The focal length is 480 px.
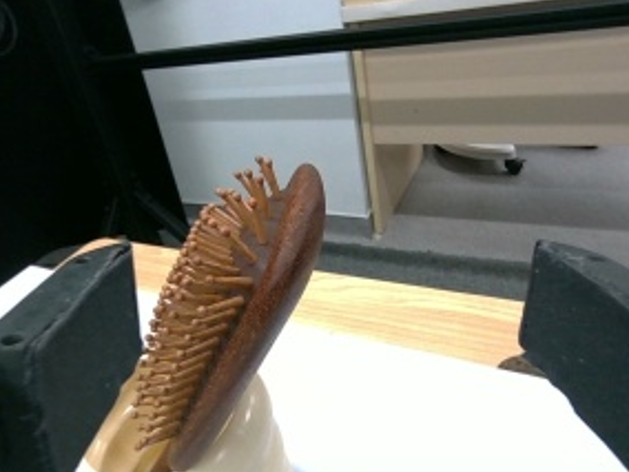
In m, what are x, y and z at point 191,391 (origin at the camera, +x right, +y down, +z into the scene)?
(-0.043, 0.055, 0.166)

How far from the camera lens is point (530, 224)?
152.8 cm

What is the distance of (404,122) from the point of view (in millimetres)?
1382

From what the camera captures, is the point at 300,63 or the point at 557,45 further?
the point at 300,63

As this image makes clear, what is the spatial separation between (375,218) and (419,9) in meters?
0.650

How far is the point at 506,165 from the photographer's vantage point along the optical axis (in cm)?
183.5

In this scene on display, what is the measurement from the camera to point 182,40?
144.8cm

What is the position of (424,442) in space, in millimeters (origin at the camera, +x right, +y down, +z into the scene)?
(68, 129, 303)

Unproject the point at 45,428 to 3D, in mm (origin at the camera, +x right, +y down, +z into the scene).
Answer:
(-38, 27, 66)

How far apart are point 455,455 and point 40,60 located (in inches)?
59.03

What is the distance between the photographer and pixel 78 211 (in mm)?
1524

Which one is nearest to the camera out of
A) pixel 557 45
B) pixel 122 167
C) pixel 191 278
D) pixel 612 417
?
pixel 612 417

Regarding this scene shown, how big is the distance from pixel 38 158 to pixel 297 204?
1.493 meters

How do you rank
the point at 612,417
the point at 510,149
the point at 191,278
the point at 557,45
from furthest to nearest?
the point at 510,149 > the point at 557,45 > the point at 191,278 > the point at 612,417

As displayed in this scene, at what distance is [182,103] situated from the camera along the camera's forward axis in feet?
5.234

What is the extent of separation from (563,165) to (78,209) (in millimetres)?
1708

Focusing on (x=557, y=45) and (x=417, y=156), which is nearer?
(x=557, y=45)

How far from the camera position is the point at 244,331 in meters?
0.141

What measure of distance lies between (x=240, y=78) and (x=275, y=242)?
1426 mm

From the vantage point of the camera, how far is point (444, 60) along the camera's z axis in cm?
124.2

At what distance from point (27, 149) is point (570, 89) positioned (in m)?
1.455

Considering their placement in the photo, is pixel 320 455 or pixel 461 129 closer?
pixel 320 455

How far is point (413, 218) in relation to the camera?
1.666m
